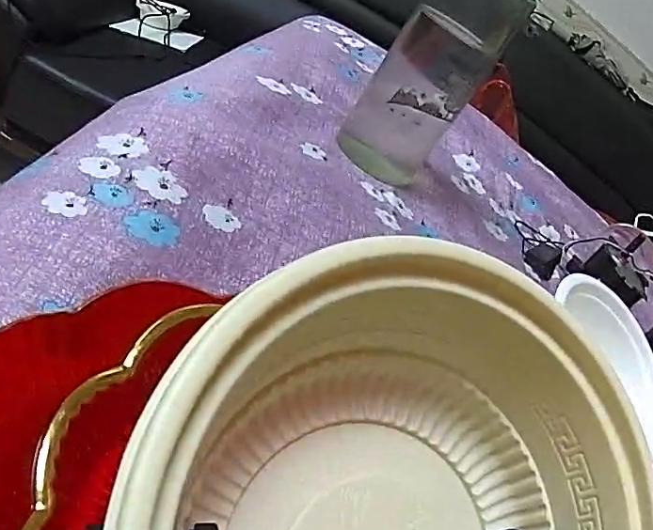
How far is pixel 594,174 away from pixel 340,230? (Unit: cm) Roughly 137.5 cm.
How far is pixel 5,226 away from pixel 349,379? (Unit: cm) Roughly 16.1 cm.
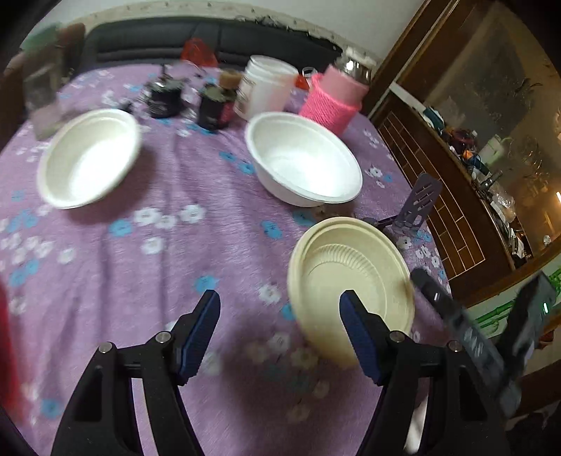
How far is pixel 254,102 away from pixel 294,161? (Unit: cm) Roughly 12.2 cm.
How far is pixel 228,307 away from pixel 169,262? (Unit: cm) Roughly 6.7 cm.
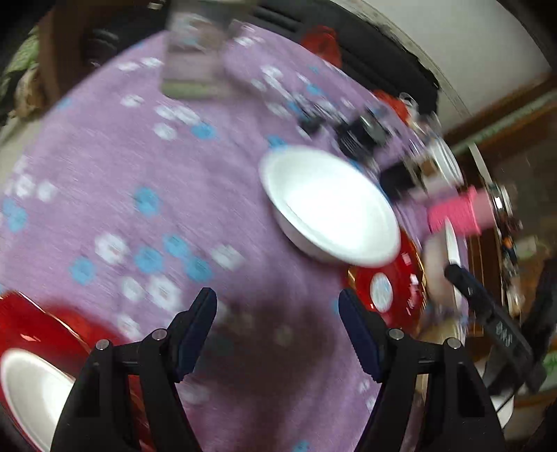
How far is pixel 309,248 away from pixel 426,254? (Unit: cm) Roughly 21.8 cm.
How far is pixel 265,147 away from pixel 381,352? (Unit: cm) Roughly 21.2 cm.
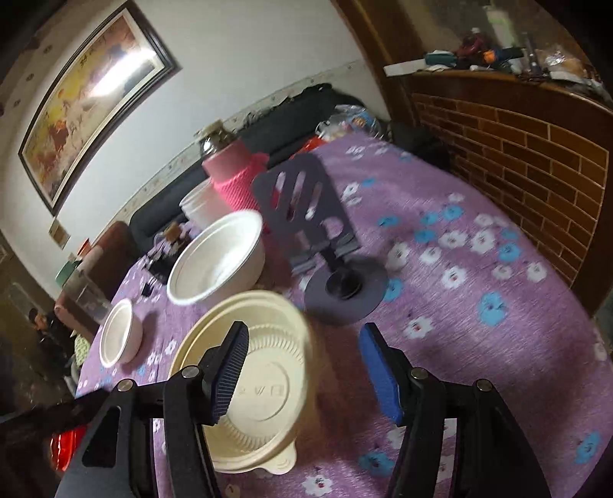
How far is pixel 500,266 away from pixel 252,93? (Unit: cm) Roughly 166.9 cm.
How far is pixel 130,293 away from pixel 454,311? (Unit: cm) Roughly 71.2 cm.
